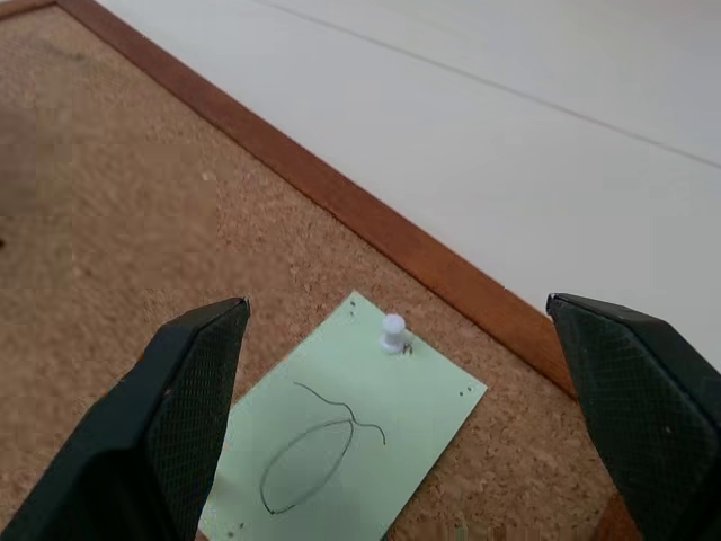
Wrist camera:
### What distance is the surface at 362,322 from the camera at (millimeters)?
roughly 138 mm

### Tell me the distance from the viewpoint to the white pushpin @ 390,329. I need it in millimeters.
roughly 124 mm

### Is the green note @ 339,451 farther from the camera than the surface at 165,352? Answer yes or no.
yes

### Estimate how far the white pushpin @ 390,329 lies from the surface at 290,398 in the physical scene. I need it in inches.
roughly 1.3 in

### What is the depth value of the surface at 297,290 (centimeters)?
roughly 14.4 cm

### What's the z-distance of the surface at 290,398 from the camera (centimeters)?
roughly 12.3 cm

